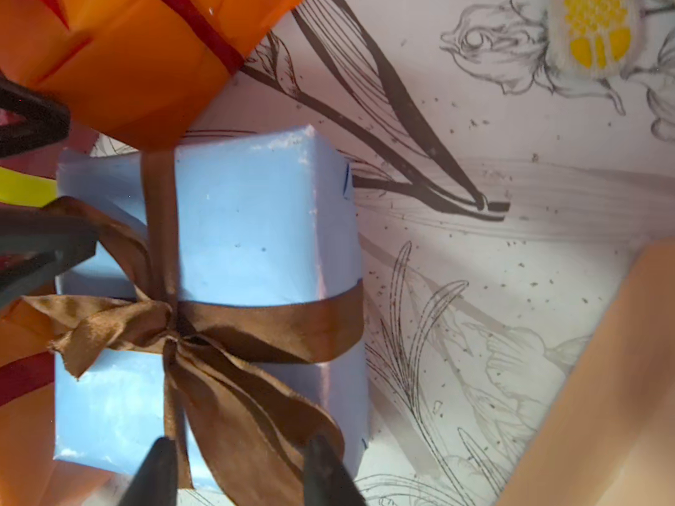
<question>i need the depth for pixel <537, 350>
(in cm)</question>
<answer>22.2</answer>
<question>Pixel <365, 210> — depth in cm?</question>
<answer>23.3</answer>
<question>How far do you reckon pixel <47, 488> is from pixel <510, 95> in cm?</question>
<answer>29.7</answer>
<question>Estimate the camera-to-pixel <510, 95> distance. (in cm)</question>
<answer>22.5</answer>
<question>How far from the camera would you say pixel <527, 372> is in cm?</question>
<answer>22.2</answer>
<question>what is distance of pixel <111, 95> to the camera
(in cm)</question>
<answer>17.7</answer>
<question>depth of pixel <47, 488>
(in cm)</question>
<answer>19.7</answer>
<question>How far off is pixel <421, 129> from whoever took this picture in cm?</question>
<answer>23.0</answer>
